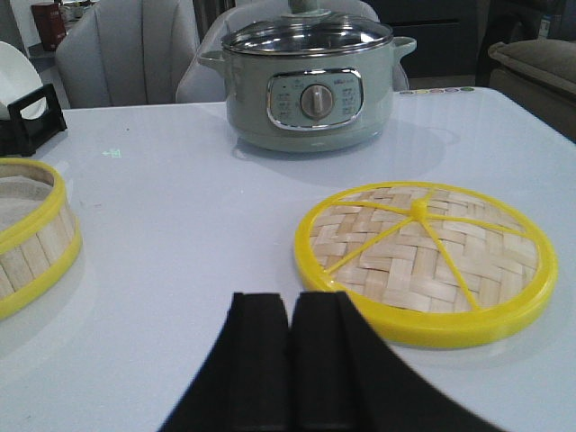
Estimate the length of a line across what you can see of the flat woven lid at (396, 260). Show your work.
Actual size: about 20.6 cm
Edges: (294, 247), (554, 282)
Size in pixels = sqrt((554 - 294)^2 + (282 - 247)^2) = 262 px
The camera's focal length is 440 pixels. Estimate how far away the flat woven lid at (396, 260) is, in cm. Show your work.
Depth = focal length * actual size / size in pixels = 440 * 20.6 / 262 = 34.6 cm
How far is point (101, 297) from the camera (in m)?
0.384
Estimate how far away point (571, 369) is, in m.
0.294
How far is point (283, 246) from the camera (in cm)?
43.4
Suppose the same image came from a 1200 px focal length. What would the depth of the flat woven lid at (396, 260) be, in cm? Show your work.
Depth = focal length * actual size / size in pixels = 1200 * 20.6 / 262 = 94.4 cm
